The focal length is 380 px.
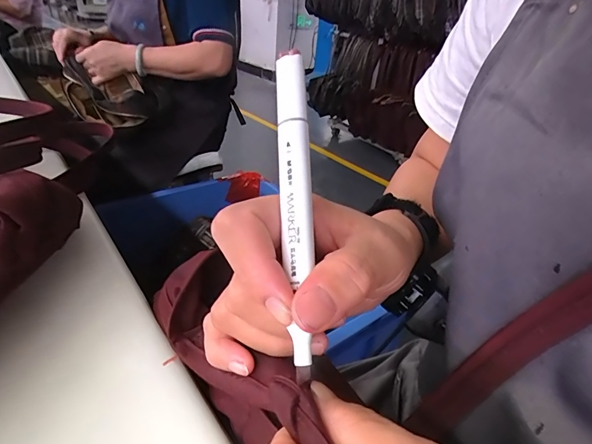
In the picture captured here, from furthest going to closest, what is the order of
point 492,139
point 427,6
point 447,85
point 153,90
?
point 427,6, point 153,90, point 447,85, point 492,139

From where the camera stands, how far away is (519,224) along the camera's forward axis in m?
0.15

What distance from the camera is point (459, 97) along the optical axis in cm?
27.0

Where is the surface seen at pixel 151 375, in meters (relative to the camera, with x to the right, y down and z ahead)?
(-0.077, 0.082, 0.206)

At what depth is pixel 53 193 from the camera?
257 millimetres

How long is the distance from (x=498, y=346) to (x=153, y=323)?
0.615 ft

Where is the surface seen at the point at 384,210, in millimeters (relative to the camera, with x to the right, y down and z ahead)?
(60, -8, 257)

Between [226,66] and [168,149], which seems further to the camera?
[168,149]

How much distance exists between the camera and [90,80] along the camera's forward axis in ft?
3.34

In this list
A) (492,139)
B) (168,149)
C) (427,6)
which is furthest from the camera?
(427,6)

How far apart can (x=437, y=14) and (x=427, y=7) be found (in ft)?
0.18

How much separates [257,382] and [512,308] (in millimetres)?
110

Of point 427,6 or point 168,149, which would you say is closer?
point 168,149

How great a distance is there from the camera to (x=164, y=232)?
1.05 metres

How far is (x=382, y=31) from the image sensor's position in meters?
1.88

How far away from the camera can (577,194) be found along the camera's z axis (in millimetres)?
133

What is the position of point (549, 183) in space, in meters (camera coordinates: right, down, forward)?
(0.093, -0.014, 0.142)

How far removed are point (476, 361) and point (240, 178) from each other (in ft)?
3.32

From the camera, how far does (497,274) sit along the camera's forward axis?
6.40 inches

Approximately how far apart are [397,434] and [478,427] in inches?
3.44

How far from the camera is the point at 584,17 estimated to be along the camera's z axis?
15.5 cm

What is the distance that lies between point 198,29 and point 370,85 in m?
1.45

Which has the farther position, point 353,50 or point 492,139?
point 353,50
